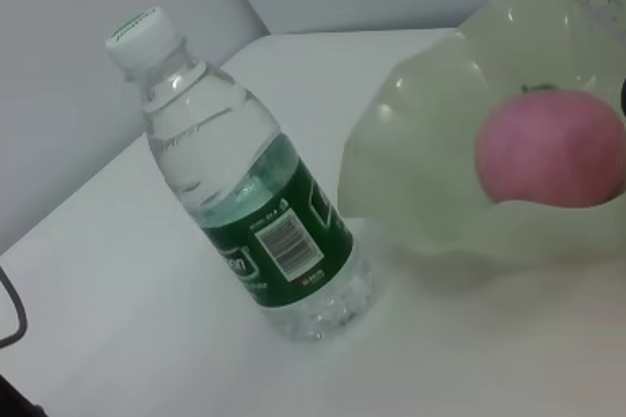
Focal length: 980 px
### how wide would u say the bottle is
a: 5.7 cm b: 8.1 cm
a

### How long is the bottle, measured along its longest visible side?
a: 29.0 cm b: 6.5 cm c: 10.7 cm d: 17.6 cm
d

